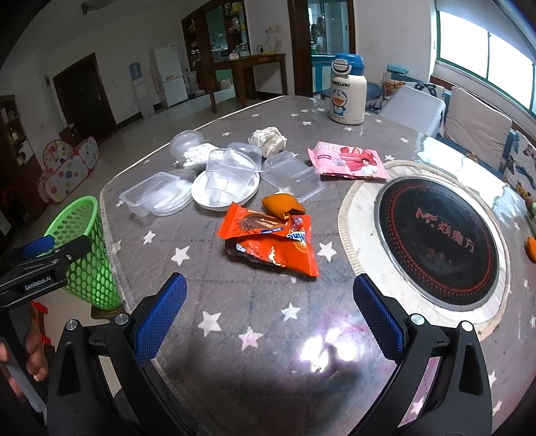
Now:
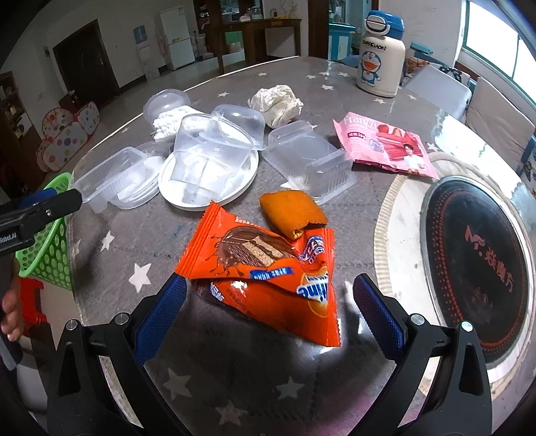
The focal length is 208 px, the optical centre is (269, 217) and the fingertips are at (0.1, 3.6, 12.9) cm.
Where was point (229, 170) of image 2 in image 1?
[242, 184]
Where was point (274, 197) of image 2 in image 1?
[271, 197]
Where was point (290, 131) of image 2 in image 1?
[279, 159]
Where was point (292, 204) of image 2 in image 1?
[283, 200]
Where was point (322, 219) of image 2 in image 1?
[302, 209]
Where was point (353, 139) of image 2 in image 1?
[321, 159]
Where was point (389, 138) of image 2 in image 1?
[349, 156]
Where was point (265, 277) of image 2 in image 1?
[269, 232]
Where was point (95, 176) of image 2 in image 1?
[133, 193]
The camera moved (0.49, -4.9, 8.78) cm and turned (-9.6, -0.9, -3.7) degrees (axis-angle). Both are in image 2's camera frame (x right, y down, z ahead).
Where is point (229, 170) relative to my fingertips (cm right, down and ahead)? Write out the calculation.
Match in image 1: (242, 184)
Lens distortion: small
With the camera's turn undone = (242, 184) rotated by (9.6, 0.9, 3.7) degrees = (248, 145)
Disparity in y = 145 - 170 = -25 px
Pixels from centre = 145 - 217 = -72 px
Depth = (focal length × move down - pixels from centre × move ahead) / disparity = (208 × (-4.9) - (-72) × 8.78) / (-25) = (-1019.2 - (-632.16)) / (-25) = -387.04 / (-25) = 15.5 cm
Right of the camera ≈ -3.1 cm
Down from the camera ≈ -3.6 cm
Offset = (right, down, depth) - fingertips = (-3.1, -3.6, 15.5) - (0.1, 3.6, 12.9) = (-3.2, -7.2, 2.6) cm
Is that point where the fingertips would close? no
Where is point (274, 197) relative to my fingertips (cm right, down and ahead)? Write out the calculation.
Match in image 1: (271, 197)
Lens distortion: small
With the camera's turn undone = (271, 197) rotated by (9.6, 0.9, 3.7) degrees = (277, 161)
Disparity in y = 161 - 197 = -36 px
Pixels from centre = 161 - 217 = -56 px
Depth = (focal length × move down - pixels from centre × move ahead) / disparity = (208 × (-4.9) - (-56) × 8.78) / (-36) = (-1019.2 - (-491.68)) / (-36) = -527.52 / (-36) = 14.7 cm
Right of the camera = (x - centre x) × depth / focal length = (274 - 269) × 14.7 / 208 = 0.4 cm
Down from the camera = (y - centre y) × depth / focal length = (197 - 217) × 14.7 / 208 = -1.4 cm
Offset = (right, down, depth) - fingertips = (0.4, -1.4, 14.7) - (0.1, 3.6, 12.9) = (0.3, -5.0, 1.8) cm
Is that point where the fingertips would close? no
